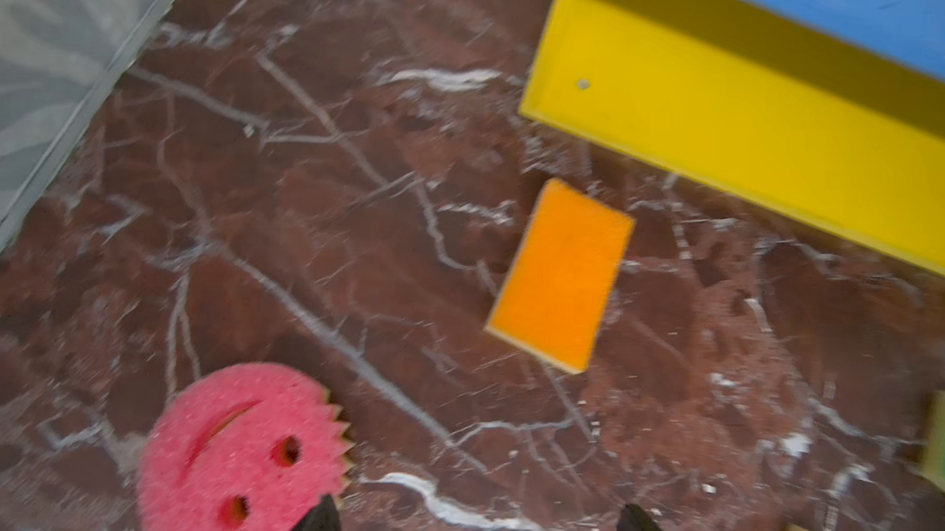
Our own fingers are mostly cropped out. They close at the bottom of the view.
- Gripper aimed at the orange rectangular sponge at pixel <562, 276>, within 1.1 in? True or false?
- false
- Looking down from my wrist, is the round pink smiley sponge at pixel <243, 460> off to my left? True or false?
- true
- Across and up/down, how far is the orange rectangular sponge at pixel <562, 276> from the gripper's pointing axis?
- right 6.2 cm / down 2.5 cm
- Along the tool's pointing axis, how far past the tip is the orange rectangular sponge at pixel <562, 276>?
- roughly 19.3 cm
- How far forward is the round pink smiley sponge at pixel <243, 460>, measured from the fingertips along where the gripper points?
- roughly 8.9 cm
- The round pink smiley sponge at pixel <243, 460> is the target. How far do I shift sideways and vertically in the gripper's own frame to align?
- left 11.7 cm / down 7.5 cm
